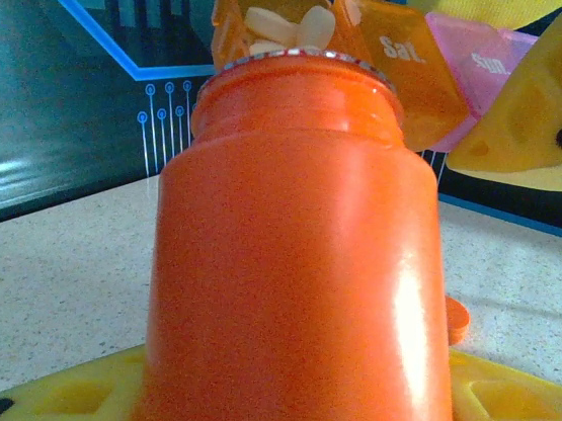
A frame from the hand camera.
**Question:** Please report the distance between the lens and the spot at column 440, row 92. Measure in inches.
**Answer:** Its depth is about 3.8in.

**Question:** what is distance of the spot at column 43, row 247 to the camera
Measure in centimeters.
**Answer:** 41.7cm.

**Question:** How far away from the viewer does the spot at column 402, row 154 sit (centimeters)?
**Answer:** The camera is 6.0cm from the spot at column 402, row 154.

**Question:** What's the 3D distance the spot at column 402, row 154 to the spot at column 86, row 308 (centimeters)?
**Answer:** They're about 34.7cm apart.

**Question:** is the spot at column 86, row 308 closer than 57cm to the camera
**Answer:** Yes

